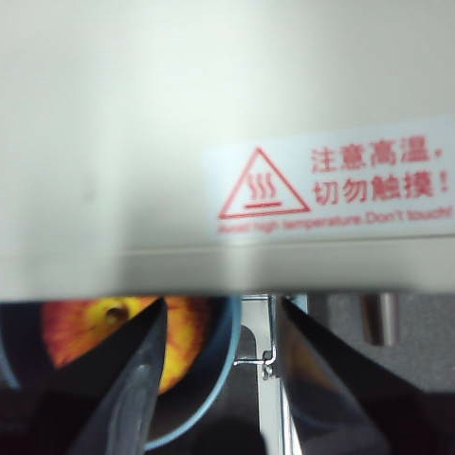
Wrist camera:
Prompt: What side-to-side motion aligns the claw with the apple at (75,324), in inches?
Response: Left: 2.4 in.

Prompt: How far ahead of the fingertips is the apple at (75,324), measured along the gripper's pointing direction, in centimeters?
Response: Around 3.3 cm.

